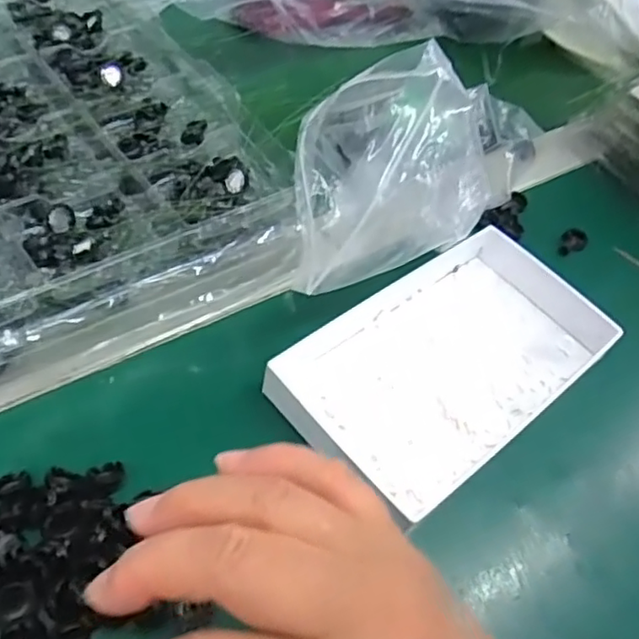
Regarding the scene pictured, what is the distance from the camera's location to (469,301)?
39.0cm

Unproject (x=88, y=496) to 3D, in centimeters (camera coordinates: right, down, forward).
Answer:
(-9.8, 7.5, 27.4)

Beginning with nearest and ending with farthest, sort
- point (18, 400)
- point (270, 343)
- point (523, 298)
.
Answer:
point (18, 400) → point (270, 343) → point (523, 298)

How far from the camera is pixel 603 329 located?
14.29 inches

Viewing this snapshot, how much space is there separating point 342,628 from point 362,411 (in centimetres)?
17.6

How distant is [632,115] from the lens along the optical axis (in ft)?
1.51

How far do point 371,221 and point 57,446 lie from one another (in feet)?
0.61

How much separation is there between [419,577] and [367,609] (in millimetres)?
25

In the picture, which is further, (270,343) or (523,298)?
(523,298)

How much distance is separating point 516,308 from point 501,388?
0.212ft

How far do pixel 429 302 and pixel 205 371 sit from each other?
0.14m

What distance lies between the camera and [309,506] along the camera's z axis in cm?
17.5

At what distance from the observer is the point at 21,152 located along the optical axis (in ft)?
1.15

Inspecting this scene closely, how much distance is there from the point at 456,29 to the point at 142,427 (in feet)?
1.54

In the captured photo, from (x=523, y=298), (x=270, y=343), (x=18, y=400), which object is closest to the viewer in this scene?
(x=18, y=400)

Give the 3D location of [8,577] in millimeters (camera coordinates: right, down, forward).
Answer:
(-118, 98, 246)

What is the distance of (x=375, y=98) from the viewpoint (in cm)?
32.3

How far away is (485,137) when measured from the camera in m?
0.44

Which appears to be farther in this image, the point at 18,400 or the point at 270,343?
the point at 270,343

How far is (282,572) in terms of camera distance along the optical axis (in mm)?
158

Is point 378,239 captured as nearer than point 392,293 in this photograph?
Yes

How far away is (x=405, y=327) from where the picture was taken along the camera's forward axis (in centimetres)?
36.3

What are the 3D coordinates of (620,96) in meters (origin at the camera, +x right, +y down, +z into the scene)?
(0.215, -0.160, 0.464)
